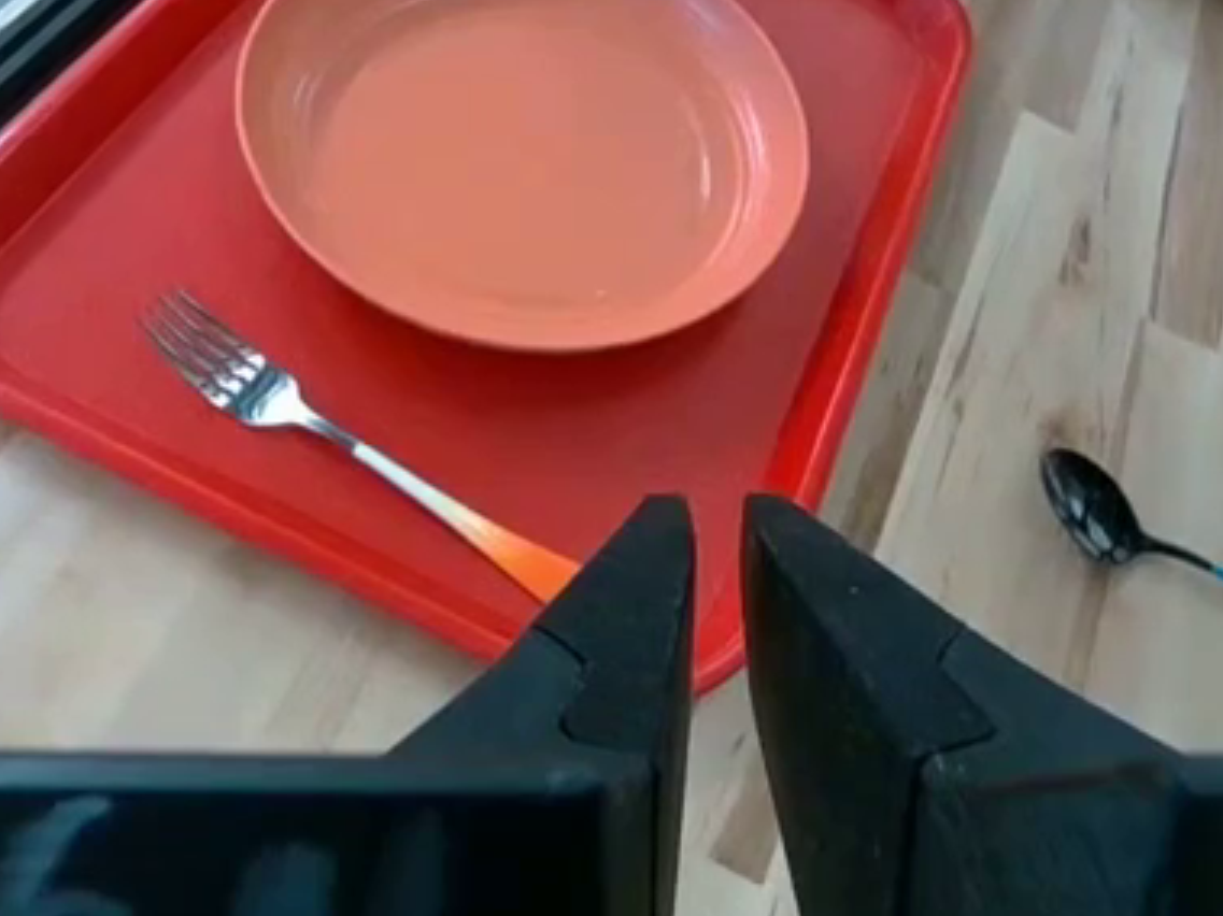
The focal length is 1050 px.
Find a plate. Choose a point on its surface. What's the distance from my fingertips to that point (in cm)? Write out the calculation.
Where the fingertips would meet: pixel (727, 547), depth ≈ 11.0 cm
Plate: pixel (517, 108), depth ≈ 49.3 cm
Forward = object depth - fingertip depth = 49.3 - 11.0 = 38.3 cm
Right of the fingertips ≈ -6.3 cm
Down from the fingertips ≈ -14.0 cm
Straight-line distance = √(forward² + right² + down²) = √(38.3² + (-6.3)² + (-14.0)²) = 41.3 cm
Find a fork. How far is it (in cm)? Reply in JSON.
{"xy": [240, 382], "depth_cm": 40.2}
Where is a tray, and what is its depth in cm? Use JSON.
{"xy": [101, 211], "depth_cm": 42.9}
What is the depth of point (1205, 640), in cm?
44.0
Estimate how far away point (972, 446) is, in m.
0.464
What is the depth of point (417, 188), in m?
0.458
